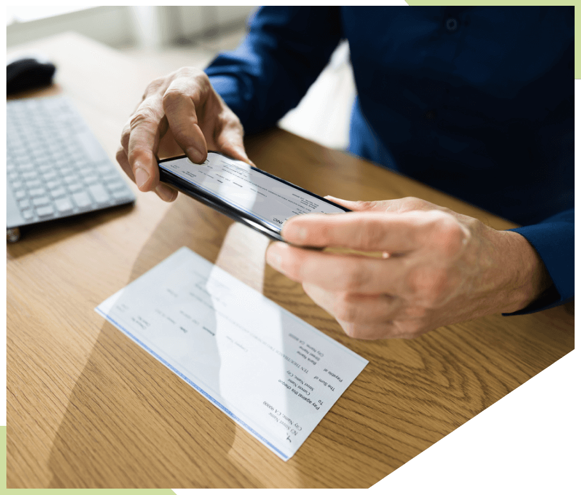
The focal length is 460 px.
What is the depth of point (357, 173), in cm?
43.2
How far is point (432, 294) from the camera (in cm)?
23.2
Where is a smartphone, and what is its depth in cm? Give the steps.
Pixel: (244, 191)
Opposite edges: (159, 166), (349, 210)
Size in the image = sqrt((349 - 159)^2 + (210 - 166)^2) = 195 px
Actual size ≈ 12.4 cm
Distance = focal length * actual size / size in the image = 460 * 12.4 / 195 = 29.3 cm
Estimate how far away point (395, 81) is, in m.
0.48
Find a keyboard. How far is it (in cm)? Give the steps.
Pixel: (54, 165)
Opposite edges: (18, 100), (81, 212)
Size in the image = sqrt((81 - 18)^2 + (212 - 100)^2) = 129 px
Actual size ≈ 11.2 cm
Distance = focal length * actual size / size in the image = 460 * 11.2 / 129 = 39.9 cm
